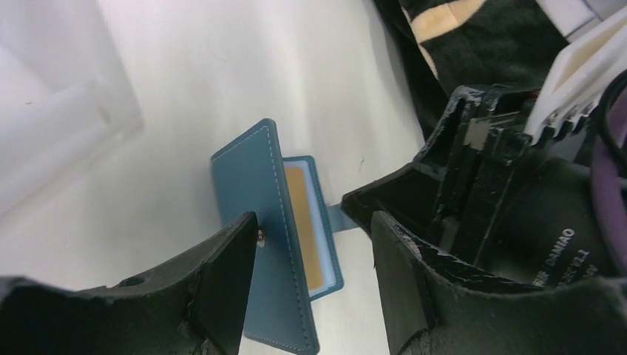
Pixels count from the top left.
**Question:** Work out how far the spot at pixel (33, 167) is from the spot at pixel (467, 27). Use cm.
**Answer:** 33.8 cm

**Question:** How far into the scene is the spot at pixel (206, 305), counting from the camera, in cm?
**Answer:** 7.9 cm

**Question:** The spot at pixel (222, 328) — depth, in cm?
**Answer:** 9.2 cm

